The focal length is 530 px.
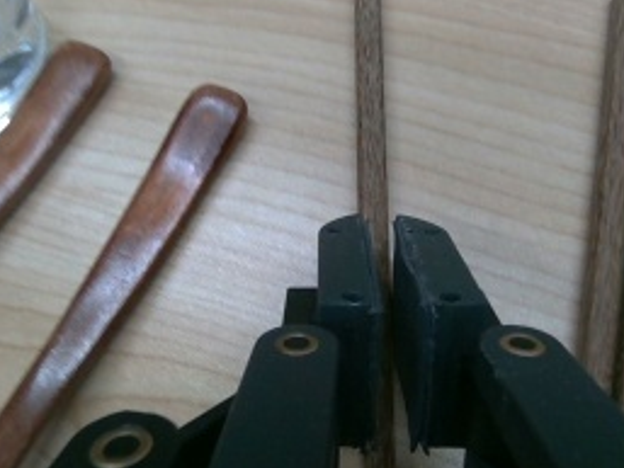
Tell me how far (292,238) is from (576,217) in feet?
0.215

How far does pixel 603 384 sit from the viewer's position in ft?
0.328

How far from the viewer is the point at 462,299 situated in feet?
0.240

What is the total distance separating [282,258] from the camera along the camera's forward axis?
0.120 meters

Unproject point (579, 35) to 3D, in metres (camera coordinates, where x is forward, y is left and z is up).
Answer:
(0.138, -0.072, 0.054)

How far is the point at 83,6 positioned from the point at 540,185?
136 mm

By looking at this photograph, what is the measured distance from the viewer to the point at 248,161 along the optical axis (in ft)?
0.427

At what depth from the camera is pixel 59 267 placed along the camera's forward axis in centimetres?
12.3

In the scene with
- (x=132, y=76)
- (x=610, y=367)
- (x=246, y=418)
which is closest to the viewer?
(x=246, y=418)

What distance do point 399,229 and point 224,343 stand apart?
46 millimetres

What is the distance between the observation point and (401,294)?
86 millimetres

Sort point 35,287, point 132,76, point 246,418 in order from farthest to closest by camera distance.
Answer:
1. point 132,76
2. point 35,287
3. point 246,418

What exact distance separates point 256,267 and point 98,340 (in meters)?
0.036

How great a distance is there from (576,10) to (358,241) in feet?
0.339

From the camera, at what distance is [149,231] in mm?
119

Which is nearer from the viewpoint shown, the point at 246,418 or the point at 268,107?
the point at 246,418

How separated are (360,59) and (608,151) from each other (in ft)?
0.213

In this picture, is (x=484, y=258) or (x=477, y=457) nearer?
(x=477, y=457)

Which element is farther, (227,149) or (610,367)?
(227,149)

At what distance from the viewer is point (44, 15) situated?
0.502ft

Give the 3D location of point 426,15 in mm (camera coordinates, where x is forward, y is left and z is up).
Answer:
(144, -32, 61)

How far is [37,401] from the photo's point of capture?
10.5 cm

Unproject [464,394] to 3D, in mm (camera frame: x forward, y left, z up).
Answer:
(76, -22, -23)
